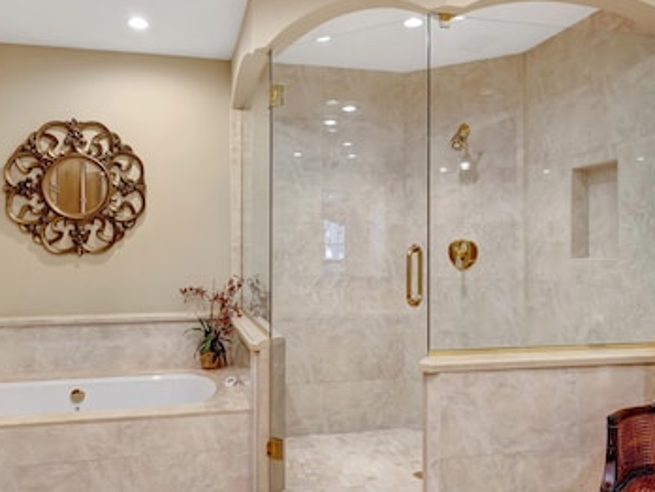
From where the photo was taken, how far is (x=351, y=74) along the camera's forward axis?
11.0 ft

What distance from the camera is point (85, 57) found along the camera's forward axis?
3.69 meters

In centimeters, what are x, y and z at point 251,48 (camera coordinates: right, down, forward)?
(-39, -101, 286)

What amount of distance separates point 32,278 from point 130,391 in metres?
0.99

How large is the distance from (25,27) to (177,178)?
1.29m

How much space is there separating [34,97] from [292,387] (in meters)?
2.50

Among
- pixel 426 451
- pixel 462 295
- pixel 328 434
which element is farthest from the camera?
pixel 328 434

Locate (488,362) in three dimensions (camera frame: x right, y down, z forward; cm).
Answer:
(65, 47, 232)

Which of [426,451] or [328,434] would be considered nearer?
[426,451]

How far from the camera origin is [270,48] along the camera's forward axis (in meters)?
2.80

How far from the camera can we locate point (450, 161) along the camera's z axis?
3.14 m

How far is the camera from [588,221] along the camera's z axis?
10.2 feet

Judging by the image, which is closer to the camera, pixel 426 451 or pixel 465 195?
pixel 426 451

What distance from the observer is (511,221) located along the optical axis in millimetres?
3276

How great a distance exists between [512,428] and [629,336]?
78 cm

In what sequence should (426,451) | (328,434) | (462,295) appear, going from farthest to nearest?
(328,434) → (462,295) → (426,451)

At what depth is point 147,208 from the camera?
12.6 feet

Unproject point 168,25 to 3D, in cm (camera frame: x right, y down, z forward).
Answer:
(-95, -131, 331)

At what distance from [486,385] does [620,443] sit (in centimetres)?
51

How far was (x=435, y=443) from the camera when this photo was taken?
229cm

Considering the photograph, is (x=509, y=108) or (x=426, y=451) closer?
(x=426, y=451)

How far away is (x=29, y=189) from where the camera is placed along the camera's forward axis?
3588 mm

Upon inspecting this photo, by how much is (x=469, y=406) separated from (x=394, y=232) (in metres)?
1.52
